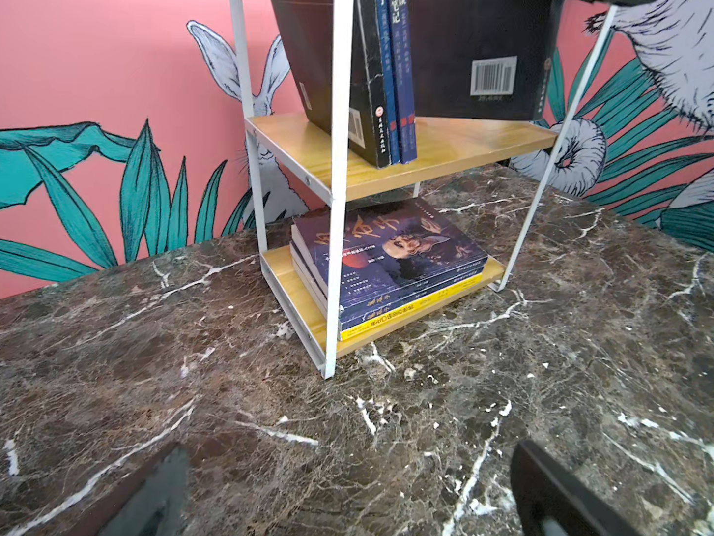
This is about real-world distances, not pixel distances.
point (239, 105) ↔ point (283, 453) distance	45 centimeters
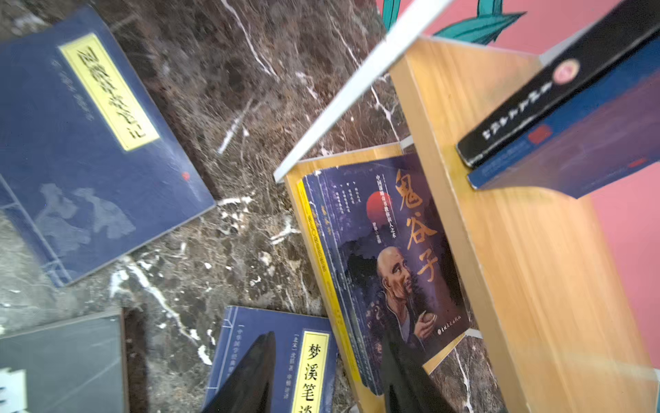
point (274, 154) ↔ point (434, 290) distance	25 centimeters
